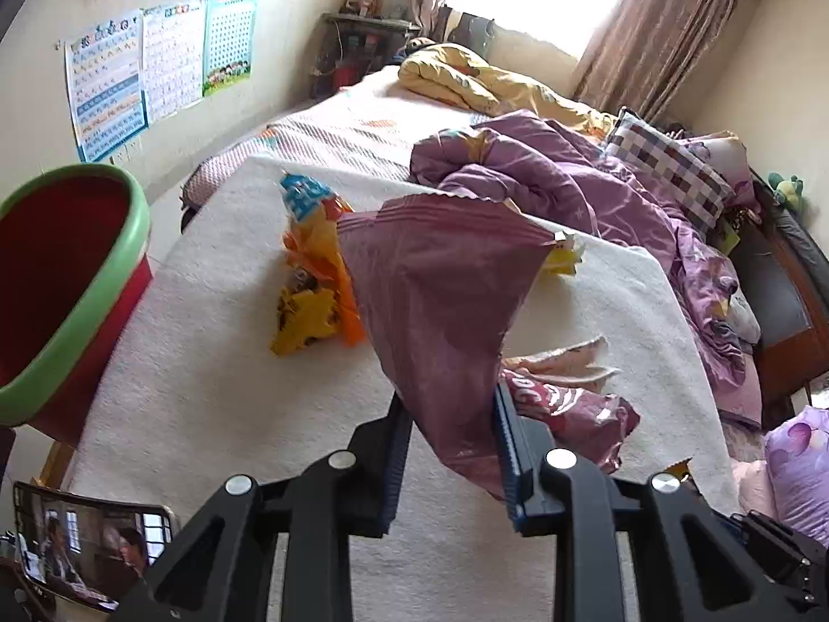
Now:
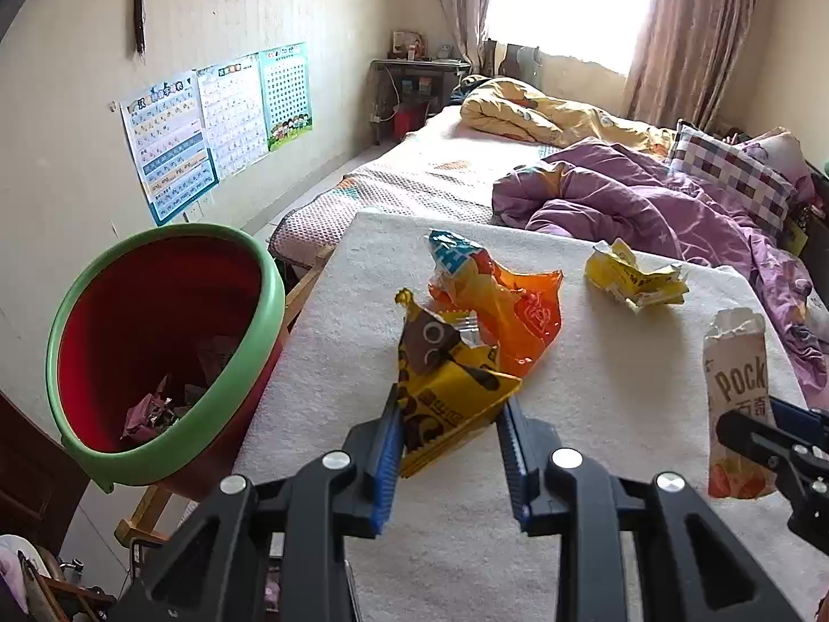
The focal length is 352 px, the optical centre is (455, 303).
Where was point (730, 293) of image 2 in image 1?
[636, 273]
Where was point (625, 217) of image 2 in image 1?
[544, 190]
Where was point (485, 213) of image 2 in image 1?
[401, 173]
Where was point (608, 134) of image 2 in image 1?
[546, 110]
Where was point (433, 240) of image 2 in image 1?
[286, 183]
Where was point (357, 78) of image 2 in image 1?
[304, 30]
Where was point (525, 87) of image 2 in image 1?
[470, 55]
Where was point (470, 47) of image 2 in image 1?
[425, 10]
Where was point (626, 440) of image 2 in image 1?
hidden
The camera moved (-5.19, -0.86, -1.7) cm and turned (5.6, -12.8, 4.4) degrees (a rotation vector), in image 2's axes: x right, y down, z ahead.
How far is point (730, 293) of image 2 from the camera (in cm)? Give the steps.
In image 1: (636, 273)
Lens distortion: too large to triangulate
Depth by eye ≈ 35.5 cm
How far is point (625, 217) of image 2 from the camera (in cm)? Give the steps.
In image 1: (544, 190)
Lens distortion: too large to triangulate
Depth by eye ≈ 76.8 cm
